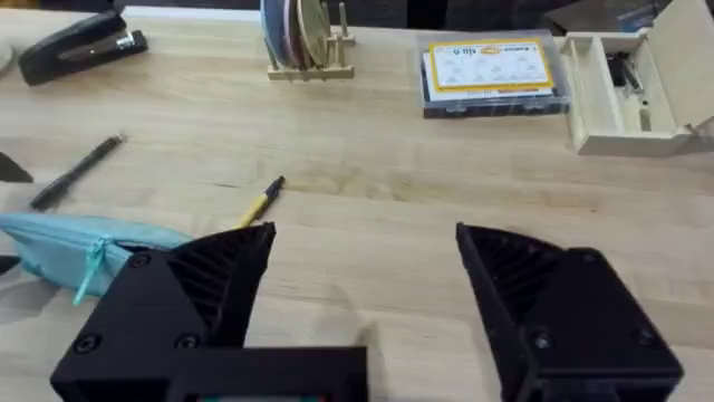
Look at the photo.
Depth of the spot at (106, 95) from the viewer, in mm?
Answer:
The camera is 622 mm from the spot at (106, 95).
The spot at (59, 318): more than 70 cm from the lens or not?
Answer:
No
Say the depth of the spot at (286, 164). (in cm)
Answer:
It's 54.5 cm away.
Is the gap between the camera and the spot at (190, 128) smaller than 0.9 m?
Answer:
Yes
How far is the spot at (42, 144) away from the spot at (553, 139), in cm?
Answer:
I'd say 71.1 cm.
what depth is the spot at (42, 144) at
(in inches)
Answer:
Looks like 22.9 in.
